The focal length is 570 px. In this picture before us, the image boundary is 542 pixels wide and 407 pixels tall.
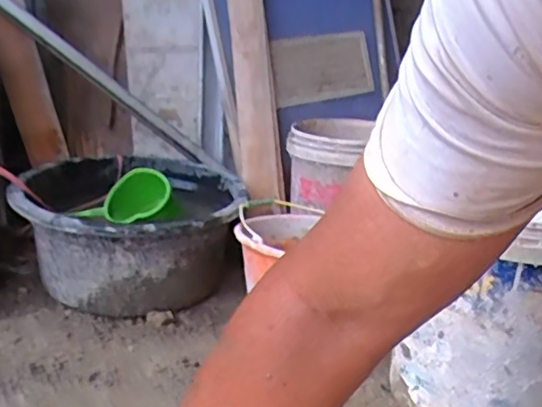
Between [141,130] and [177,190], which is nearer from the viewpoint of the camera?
[177,190]

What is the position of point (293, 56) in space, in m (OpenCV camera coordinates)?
(0.060, -0.384, 1.494)

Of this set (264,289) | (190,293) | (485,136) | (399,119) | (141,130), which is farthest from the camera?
(141,130)

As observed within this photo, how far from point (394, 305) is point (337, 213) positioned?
0.211 ft

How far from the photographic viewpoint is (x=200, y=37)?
1555 mm

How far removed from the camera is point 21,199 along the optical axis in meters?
1.144

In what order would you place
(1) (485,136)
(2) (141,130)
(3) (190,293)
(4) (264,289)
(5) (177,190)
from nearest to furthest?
(1) (485,136) < (4) (264,289) < (3) (190,293) < (5) (177,190) < (2) (141,130)

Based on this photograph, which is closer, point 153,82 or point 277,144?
point 277,144

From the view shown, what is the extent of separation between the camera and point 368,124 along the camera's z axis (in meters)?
1.551

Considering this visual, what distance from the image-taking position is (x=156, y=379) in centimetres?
99.8

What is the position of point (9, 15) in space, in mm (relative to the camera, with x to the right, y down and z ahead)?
(-544, -390, 1184)

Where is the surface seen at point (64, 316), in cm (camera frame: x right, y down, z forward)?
(-42.4, 23.1, 116.9)

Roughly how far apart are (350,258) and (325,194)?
0.944 m

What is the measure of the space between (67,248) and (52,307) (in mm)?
180

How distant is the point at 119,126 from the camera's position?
1.691 m

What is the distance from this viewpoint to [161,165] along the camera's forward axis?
147.9cm

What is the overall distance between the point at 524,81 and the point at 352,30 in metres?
1.412

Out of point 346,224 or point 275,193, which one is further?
point 275,193

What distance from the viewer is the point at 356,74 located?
1.588 metres

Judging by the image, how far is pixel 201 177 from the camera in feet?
4.780

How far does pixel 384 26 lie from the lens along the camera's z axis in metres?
1.643

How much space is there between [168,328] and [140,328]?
56 millimetres

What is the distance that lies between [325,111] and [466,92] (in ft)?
4.212
